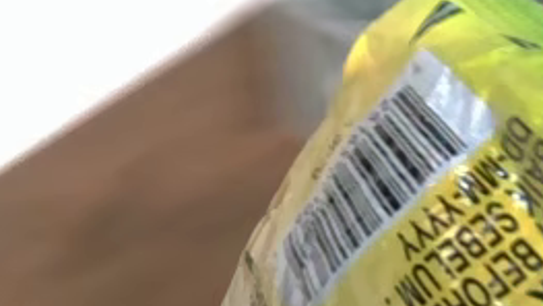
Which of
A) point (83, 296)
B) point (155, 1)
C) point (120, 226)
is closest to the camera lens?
point (83, 296)

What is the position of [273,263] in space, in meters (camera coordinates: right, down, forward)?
(0.000, 0.016, 0.094)

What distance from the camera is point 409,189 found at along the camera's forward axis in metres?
0.072

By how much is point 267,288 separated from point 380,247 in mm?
26

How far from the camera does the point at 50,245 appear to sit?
400mm

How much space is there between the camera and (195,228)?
39.0 centimetres

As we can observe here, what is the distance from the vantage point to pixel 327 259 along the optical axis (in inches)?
3.10

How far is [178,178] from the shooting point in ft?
1.368

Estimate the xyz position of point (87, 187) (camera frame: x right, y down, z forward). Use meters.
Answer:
(-0.116, 0.022, 0.426)

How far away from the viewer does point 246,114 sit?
0.445 m

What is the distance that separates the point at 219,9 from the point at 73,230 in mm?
194

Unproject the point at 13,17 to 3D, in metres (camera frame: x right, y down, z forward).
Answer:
(-0.150, -0.078, 0.403)

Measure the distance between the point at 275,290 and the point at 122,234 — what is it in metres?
0.319

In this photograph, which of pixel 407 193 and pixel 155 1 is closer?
pixel 407 193

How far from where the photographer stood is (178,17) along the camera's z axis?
0.477 metres

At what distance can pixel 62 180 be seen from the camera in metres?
0.433

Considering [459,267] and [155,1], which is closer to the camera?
[459,267]

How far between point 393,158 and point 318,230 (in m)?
0.014

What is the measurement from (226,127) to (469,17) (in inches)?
14.43

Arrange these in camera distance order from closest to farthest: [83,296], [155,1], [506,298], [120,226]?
[506,298] → [83,296] → [120,226] → [155,1]

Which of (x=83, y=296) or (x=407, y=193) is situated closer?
(x=407, y=193)

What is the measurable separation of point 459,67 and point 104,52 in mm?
407

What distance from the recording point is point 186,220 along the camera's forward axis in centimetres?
39.5
